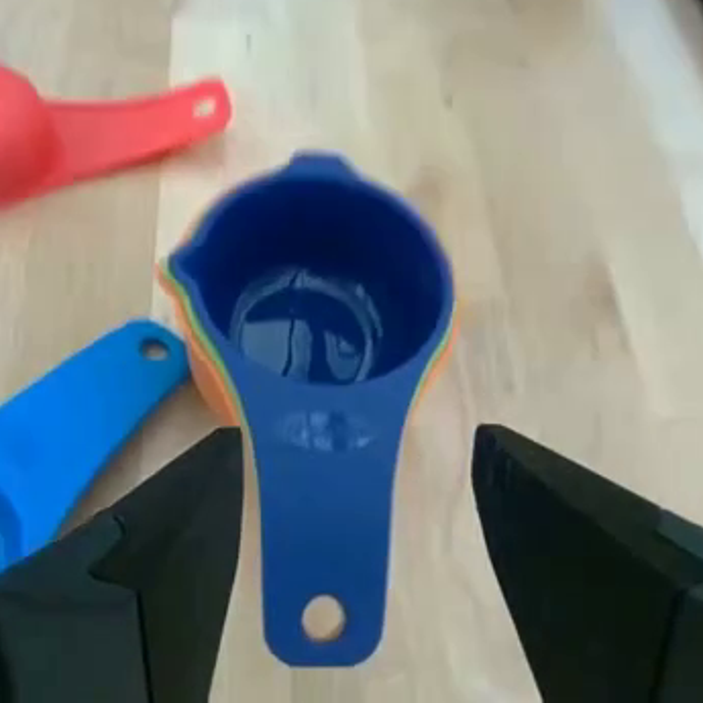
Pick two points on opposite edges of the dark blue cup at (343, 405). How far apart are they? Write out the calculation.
True size ~ 11.8 cm
Opposite edges: (276, 170), (388, 563)
Size in pixels = sqrt((388 - 276)**2 + (563 - 170)**2) = 409 px
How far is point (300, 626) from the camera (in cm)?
15.5
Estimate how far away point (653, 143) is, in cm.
32.1
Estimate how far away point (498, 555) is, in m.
0.096
